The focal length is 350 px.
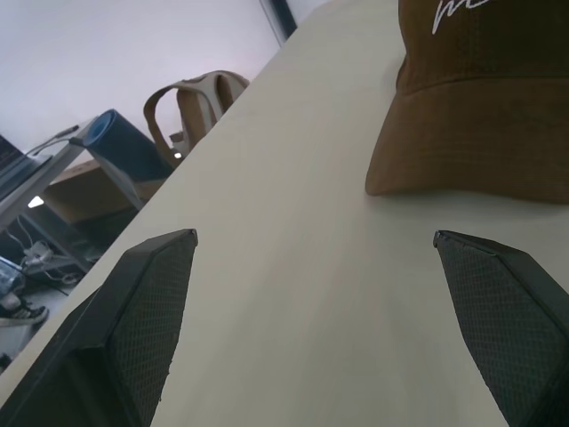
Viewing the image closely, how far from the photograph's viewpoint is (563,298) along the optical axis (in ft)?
0.21

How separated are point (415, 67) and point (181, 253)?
222mm

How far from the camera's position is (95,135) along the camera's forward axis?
3.479ft

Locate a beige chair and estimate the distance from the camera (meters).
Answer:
(200,98), 1.079 meters

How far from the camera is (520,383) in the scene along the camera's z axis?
0.07 meters

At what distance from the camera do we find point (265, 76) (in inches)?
22.22

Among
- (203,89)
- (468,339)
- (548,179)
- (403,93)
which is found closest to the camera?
(468,339)

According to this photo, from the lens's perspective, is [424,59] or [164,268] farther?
[424,59]

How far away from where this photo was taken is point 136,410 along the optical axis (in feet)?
0.21

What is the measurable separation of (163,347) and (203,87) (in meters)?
1.08

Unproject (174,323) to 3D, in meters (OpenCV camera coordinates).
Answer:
(-0.026, 0.026, 0.084)

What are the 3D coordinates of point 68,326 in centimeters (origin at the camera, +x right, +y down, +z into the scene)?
(-3.7, 1.9, 6.0)

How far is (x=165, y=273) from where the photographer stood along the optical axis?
0.260 feet

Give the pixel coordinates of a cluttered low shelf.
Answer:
(52,191)

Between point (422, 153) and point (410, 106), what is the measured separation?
0.144ft

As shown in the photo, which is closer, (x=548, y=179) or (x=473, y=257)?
(x=473, y=257)

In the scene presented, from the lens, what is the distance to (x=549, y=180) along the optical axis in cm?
18.6

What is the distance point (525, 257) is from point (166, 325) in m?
0.08

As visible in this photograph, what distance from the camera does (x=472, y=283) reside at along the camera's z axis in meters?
0.08
